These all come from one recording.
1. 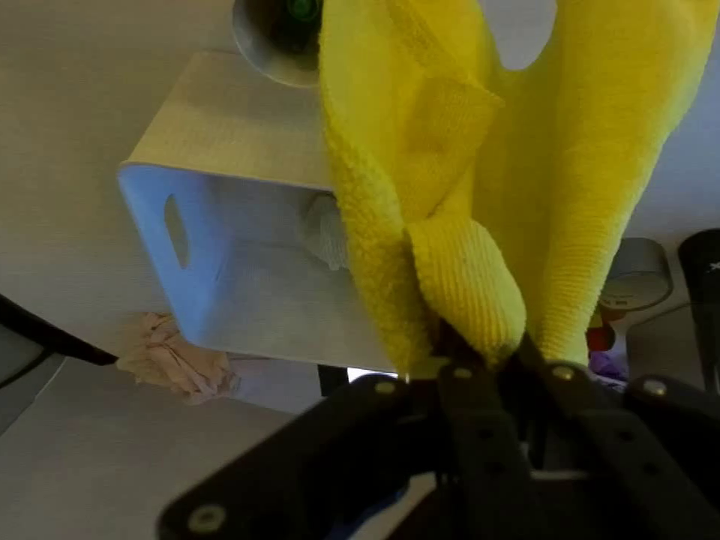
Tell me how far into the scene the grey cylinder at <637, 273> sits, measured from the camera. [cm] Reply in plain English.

Depth: 63.0 centimeters.

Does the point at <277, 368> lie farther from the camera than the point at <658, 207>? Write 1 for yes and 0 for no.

1

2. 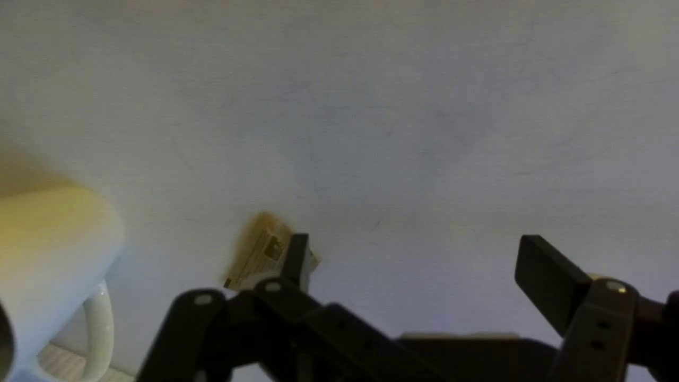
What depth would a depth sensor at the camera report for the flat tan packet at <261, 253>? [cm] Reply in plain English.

I'd estimate 26.4 centimeters.

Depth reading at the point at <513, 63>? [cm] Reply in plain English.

It's 23.4 centimeters away.

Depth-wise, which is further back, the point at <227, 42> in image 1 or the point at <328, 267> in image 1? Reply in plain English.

The point at <328, 267> in image 1 is farther.

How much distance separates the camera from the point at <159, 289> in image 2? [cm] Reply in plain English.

Somewhere near 27.2 centimeters.

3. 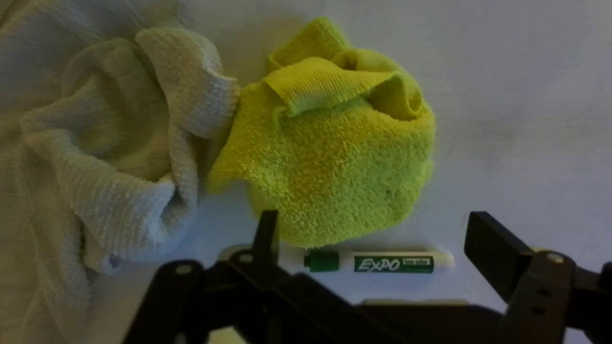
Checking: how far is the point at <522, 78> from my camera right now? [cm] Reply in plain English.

Depth: 27.5 centimeters.

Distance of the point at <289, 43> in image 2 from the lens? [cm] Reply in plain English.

It's roughly 22.9 centimeters from the lens.

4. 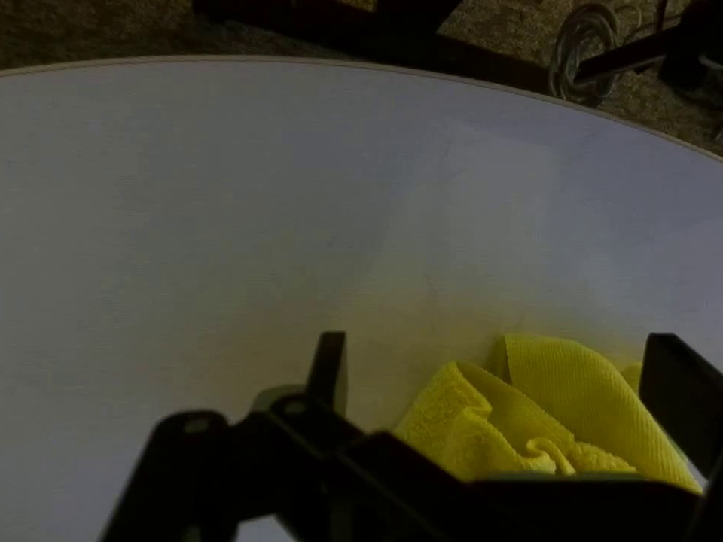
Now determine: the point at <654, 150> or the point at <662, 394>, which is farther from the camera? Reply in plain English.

The point at <654, 150>, by depth.

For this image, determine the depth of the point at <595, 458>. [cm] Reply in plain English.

About 23.5 centimeters.

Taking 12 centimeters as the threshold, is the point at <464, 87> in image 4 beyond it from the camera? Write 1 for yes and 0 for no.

1

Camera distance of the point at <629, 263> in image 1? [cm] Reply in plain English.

Approximately 63.2 centimeters.

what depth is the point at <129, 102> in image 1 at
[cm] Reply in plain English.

Looks like 57.1 centimeters.

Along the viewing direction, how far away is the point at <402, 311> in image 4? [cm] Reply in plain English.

28.9 centimeters from the camera.

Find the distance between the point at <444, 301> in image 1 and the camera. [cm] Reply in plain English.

It's roughly 14.3 centimeters from the lens.

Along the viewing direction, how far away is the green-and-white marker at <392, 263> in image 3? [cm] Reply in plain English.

Its depth is about 28.5 centimeters.

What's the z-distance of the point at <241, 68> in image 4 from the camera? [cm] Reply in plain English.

26.5 centimeters from the camera.

